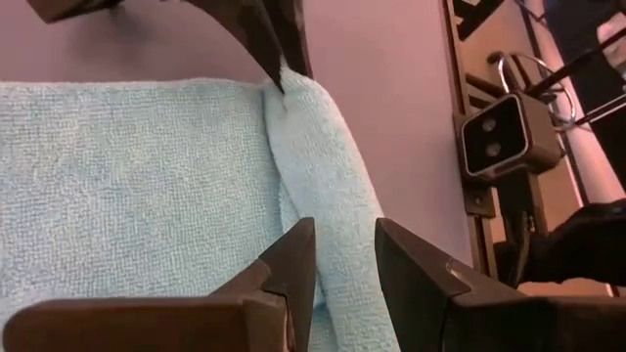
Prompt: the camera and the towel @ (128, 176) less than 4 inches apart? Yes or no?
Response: no

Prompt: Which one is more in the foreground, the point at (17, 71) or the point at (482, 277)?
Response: the point at (482, 277)

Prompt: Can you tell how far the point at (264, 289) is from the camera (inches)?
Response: 2.4 inches

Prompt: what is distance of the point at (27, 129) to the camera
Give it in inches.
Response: 5.5 inches

